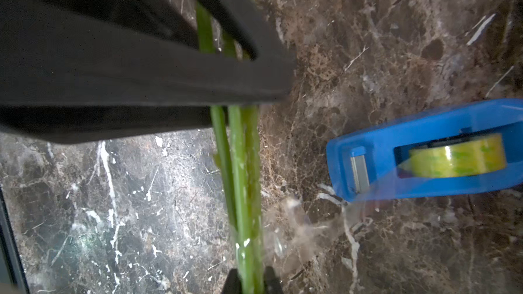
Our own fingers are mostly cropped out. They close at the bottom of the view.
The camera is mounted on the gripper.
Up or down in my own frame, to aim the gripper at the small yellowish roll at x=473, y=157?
up

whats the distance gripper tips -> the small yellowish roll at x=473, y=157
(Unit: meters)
around 0.141 metres

